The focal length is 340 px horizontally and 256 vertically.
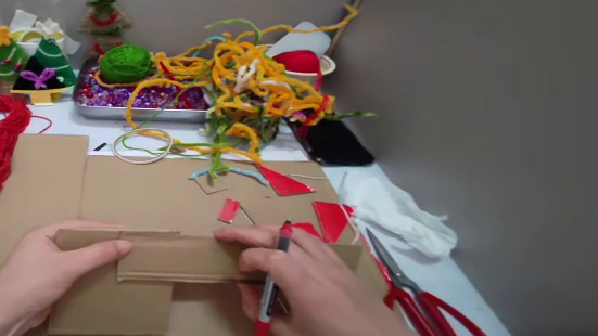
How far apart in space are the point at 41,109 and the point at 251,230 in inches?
15.44

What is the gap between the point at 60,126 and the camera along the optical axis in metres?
0.41

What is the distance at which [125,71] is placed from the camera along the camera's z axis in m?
0.47

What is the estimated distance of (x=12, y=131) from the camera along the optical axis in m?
0.34

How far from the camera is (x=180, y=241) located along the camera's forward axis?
0.28 meters

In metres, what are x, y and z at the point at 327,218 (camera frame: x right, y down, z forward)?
(0.026, 0.074, 0.454)

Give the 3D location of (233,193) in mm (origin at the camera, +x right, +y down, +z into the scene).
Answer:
(-71, 42, 430)

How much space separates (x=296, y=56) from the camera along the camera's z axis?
0.57m

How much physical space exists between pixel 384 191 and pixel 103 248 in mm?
380

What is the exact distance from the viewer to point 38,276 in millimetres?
194

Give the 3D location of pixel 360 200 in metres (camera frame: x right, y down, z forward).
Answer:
(0.063, 0.050, 0.498)

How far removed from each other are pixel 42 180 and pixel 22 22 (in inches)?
13.51

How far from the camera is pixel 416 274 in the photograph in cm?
45.2

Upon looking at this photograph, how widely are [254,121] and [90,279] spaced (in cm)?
34.1

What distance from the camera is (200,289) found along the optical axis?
324 millimetres

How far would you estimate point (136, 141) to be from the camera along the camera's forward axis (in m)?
0.44
